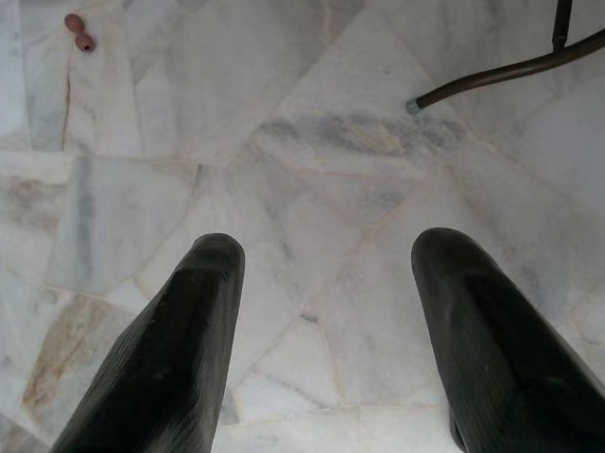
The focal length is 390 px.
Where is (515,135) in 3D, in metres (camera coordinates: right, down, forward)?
(0.358, -0.156, 0.652)

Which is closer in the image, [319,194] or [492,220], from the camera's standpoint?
[492,220]

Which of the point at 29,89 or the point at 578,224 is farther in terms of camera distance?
the point at 29,89

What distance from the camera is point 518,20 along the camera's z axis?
0.695 meters

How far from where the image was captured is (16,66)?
1.003 m

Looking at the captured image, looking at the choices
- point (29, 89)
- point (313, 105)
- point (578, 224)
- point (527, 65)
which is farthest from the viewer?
point (29, 89)

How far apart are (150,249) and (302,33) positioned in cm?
56.0

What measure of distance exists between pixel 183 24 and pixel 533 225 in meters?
0.844

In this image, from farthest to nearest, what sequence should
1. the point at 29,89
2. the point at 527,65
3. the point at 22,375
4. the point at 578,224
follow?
the point at 29,89
the point at 22,375
the point at 578,224
the point at 527,65

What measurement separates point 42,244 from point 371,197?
765 millimetres

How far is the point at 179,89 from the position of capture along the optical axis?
856 mm

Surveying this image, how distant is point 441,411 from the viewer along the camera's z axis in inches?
23.94

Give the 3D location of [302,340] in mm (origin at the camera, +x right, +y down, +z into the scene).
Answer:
(-6, 204, 686)

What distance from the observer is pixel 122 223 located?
0.838 m

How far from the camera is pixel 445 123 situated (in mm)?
685

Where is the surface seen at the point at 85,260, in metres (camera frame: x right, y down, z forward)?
(-0.491, 0.077, 0.848)

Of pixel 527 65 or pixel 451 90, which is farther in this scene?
pixel 451 90

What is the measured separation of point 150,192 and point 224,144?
19.5 cm

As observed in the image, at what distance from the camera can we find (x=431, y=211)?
2.181 feet

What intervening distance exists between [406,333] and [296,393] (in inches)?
8.63

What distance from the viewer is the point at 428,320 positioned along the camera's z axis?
3.63 inches

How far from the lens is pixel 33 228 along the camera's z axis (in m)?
0.902

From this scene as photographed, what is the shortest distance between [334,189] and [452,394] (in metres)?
0.649
